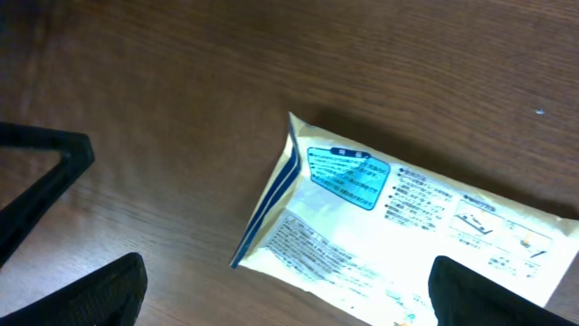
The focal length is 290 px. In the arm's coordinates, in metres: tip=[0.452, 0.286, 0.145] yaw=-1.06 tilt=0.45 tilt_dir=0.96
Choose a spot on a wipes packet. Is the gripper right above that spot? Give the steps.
Wipes packet: pixel (360, 215)
Going straight down, the gripper lands at: (321, 208)
Gap right in the image ~ 0.026 m
Gap up in the image ~ -0.004 m
Image right, in the arm's axes = (cos(yaw), sin(yaw)) = (cos(-1.06), sin(-1.06)) = (0.489, -0.872)
Image up, in the arm's axes = (-sin(yaw), cos(yaw)) = (0.872, 0.489)
Move = gap right * image right + gap up * image up = 0.026 * (0.489, -0.872) + (-0.004) * (0.872, 0.489) = (0.009, -0.025) m
Target = tip + move = (0.452, 0.286) + (0.009, -0.025) = (0.461, 0.261) m
Distance to move = sqrt(0.009**2 + (-0.025)**2) = 0.027 m
Lined up (within 0.02 m)? 0.027 >= 0.02, so no
